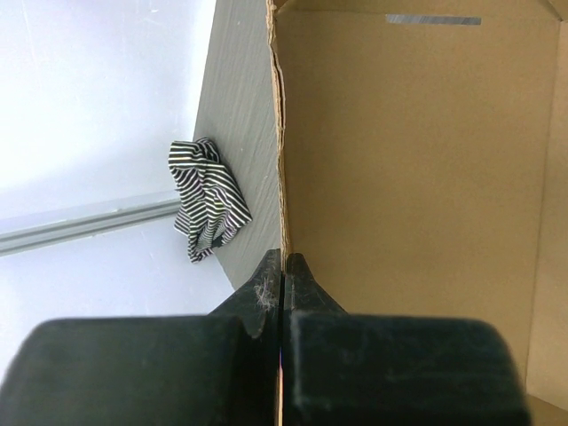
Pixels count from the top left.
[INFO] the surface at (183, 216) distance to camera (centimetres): 72
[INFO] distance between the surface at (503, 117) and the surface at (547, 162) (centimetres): 5
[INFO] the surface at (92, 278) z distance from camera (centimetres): 67
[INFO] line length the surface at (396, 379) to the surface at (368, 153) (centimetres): 17
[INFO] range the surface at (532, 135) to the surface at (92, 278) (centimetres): 72
